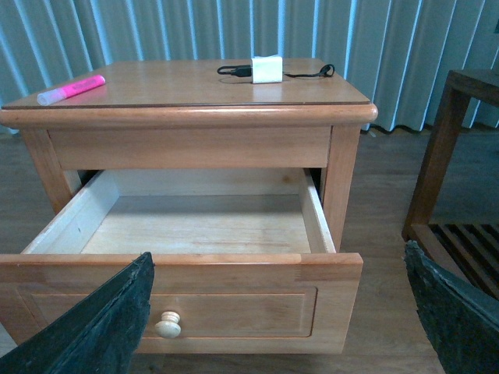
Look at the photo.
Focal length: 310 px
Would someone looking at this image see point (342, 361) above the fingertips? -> no
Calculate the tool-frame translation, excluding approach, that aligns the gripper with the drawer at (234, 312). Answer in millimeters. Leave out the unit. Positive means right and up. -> [-24, -187]
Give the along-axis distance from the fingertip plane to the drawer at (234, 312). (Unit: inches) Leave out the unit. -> 5.1
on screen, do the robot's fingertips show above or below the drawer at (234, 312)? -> above
